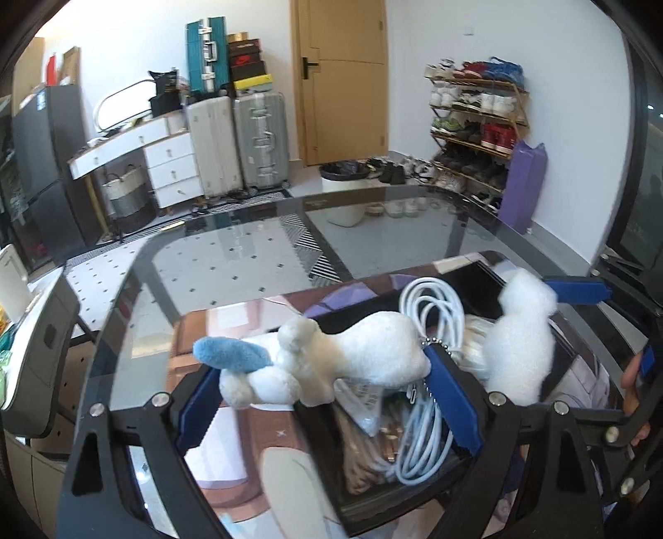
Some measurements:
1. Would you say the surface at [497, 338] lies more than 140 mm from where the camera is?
No
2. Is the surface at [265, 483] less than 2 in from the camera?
No
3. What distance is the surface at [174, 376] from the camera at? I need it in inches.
7.4 in
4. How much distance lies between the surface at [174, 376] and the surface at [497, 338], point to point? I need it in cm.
24.8 cm
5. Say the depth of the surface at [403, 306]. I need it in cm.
14.8 cm
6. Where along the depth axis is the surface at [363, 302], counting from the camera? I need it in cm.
15.7 cm
